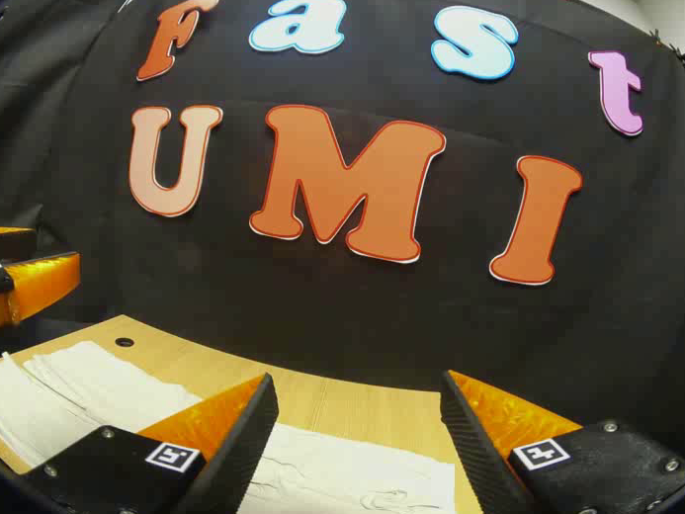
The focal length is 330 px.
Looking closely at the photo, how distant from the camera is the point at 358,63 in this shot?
48.8cm

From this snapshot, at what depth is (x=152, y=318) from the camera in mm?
771

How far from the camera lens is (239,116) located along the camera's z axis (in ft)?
1.816

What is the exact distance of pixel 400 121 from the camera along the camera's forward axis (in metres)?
0.505

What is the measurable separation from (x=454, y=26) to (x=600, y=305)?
0.753 meters

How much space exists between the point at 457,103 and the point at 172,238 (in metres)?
0.689

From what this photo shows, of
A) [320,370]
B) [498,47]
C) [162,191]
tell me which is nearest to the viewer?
[498,47]

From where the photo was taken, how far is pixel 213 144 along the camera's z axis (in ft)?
1.904

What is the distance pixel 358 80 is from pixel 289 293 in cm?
50.1

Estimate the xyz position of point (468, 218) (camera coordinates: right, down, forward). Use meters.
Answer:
(0.229, -0.077, 0.540)

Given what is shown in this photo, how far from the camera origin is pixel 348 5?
0.451 m

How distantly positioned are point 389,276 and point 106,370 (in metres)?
0.687

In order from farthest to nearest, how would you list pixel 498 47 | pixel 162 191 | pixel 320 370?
pixel 320 370
pixel 162 191
pixel 498 47

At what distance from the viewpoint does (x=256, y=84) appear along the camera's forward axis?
0.531m

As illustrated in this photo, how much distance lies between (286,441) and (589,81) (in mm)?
995

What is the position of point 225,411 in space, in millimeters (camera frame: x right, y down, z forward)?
(-48, 73, 110)

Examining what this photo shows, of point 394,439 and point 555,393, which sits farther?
point 555,393

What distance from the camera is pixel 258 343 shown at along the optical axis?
72.7 cm

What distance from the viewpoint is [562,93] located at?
16.82 inches

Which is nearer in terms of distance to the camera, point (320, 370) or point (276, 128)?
point (276, 128)

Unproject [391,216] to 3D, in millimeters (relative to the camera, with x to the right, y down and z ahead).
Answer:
(89, -82, 560)

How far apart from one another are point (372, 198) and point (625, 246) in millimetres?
579

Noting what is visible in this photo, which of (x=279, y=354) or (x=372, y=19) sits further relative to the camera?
(x=279, y=354)
